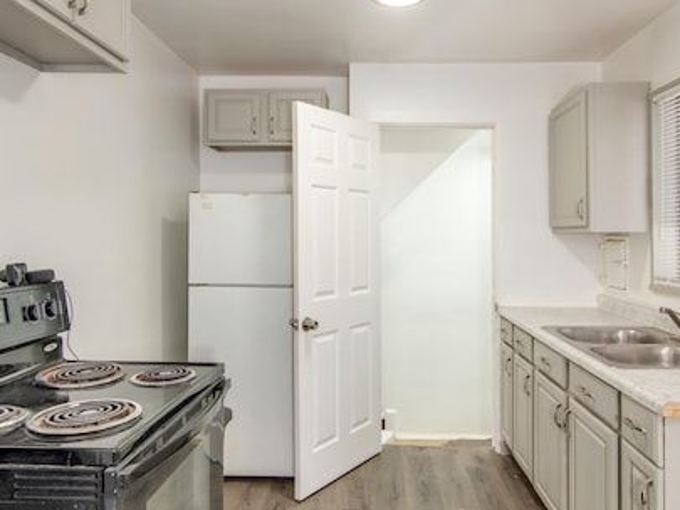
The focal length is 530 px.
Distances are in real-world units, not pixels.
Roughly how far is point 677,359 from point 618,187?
93 centimetres

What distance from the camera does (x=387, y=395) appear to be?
13.4ft

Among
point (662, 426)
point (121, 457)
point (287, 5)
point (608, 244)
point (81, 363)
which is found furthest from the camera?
point (608, 244)

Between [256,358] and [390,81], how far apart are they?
1.85 meters

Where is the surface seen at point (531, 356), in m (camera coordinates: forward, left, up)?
(2.54, -0.95, -0.50)

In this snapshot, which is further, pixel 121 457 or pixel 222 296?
pixel 222 296

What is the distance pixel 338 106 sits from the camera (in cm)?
359

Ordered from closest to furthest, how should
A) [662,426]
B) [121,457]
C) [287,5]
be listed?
[121,457] < [662,426] < [287,5]

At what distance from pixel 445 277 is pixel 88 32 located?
296cm

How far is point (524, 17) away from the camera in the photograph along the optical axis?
2592 millimetres

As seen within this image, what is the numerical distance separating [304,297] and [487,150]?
2060mm

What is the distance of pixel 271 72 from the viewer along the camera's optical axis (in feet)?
11.6

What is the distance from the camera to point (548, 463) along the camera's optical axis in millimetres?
2297

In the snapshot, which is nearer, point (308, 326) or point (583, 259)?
point (308, 326)

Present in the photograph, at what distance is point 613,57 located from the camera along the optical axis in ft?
10.00

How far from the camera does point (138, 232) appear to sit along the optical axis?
272cm

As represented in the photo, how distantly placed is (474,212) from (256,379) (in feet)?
6.85

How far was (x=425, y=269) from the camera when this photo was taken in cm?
402

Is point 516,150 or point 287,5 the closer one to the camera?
point 287,5

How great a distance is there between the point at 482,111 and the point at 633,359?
5.77 ft

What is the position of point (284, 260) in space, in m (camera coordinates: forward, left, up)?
(2.93, 0.29, -0.03)

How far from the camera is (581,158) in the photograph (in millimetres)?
2708

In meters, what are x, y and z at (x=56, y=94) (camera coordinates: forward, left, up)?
(2.03, 1.03, 0.59)
